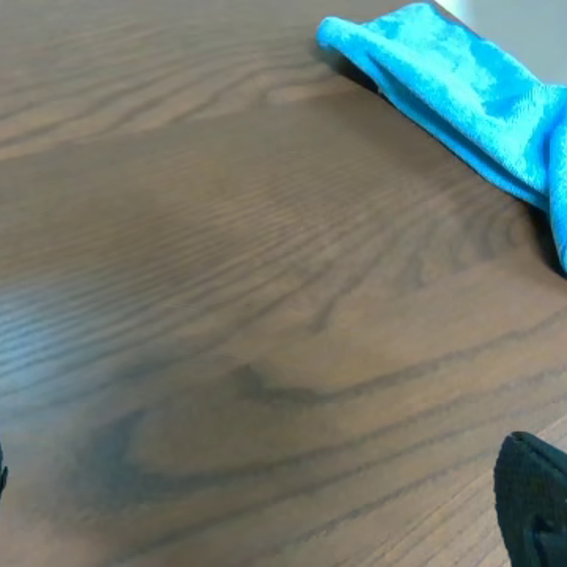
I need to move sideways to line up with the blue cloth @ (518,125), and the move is 20 centimetres to the right.
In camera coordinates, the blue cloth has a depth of 37 centimetres.
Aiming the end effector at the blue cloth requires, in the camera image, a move up.
